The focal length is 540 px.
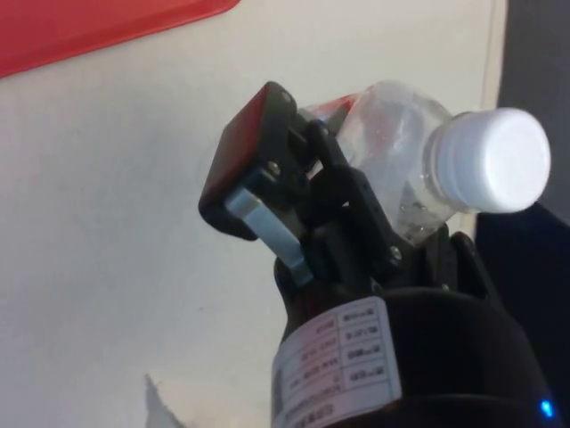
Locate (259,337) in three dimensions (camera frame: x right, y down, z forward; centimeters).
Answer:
(-3.2, 13.4, 64.1)

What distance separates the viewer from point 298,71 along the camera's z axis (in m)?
0.475

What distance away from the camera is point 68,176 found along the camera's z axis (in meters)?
0.454

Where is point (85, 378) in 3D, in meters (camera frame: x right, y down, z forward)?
(-0.214, 0.164, 0.580)

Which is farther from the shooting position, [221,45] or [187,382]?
[187,382]

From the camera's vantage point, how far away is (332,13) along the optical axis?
45.7 cm

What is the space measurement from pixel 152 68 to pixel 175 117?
45 mm

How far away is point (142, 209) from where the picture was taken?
495 millimetres

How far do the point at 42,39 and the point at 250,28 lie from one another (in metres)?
0.156

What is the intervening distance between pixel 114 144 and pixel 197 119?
2.82 inches

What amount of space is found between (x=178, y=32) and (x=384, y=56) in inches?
7.38

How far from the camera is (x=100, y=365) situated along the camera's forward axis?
0.578 metres

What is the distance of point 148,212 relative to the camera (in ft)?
1.634

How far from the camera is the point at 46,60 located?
0.385 metres

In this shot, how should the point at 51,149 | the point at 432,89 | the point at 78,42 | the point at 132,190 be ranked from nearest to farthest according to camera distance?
the point at 78,42 < the point at 51,149 < the point at 132,190 < the point at 432,89

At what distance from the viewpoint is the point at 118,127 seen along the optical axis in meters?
0.446

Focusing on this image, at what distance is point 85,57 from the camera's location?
409 mm

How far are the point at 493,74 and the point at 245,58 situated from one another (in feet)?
0.858

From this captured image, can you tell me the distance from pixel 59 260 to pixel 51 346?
0.340ft

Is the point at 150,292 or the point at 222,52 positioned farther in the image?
the point at 150,292

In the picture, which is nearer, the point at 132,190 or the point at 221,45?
the point at 221,45

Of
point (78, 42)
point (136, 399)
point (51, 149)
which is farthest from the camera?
point (136, 399)

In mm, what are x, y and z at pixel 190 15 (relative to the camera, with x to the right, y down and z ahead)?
(-72, -155, 407)
